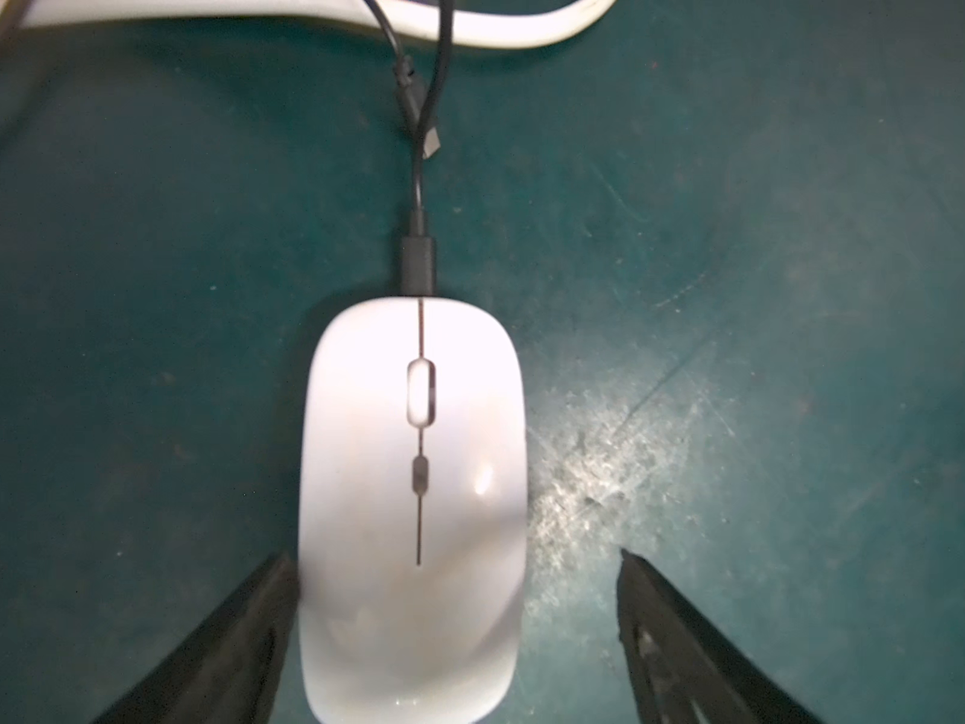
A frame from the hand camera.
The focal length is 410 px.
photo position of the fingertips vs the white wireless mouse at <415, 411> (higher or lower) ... lower
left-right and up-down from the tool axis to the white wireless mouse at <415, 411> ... left 10 millimeters, then up 33 millimeters
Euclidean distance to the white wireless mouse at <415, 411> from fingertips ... 38 millimeters
